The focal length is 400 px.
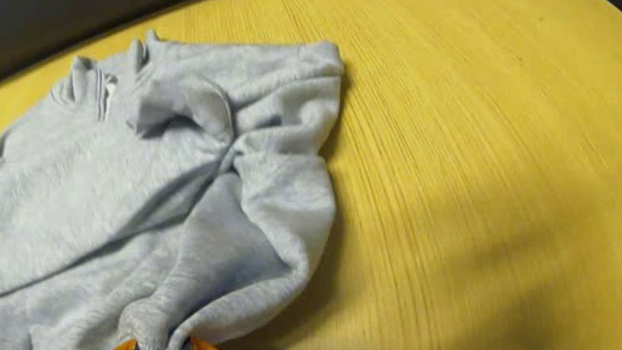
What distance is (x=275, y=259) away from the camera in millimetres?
199

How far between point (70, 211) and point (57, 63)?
41.6 centimetres

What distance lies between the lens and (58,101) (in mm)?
380

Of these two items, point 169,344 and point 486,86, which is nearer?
point 169,344

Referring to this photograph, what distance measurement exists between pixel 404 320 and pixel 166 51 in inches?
14.74

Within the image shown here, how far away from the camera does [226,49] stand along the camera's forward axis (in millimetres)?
361

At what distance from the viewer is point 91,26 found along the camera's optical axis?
0.480 meters

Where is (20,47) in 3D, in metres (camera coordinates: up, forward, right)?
(0.247, 0.464, -0.445)

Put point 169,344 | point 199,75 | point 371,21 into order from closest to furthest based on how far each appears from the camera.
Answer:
point 169,344, point 199,75, point 371,21

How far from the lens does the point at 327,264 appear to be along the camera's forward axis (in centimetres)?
23.3

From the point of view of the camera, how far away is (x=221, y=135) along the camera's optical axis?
0.250 metres

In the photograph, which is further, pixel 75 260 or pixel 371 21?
pixel 371 21

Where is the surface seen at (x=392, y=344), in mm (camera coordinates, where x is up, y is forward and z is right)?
(-102, 195, 53)

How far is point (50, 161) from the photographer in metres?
0.263

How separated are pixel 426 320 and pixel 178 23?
1.630 feet

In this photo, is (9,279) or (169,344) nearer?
(169,344)

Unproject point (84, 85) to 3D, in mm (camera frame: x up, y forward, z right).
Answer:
(125, 389, -259)

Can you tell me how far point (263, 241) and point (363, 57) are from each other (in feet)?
0.782

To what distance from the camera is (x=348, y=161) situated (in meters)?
0.281

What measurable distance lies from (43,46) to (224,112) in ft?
1.515

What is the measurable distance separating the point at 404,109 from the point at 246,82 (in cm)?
13.0

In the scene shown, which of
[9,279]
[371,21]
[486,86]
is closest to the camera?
[9,279]

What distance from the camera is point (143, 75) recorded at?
37.8 cm
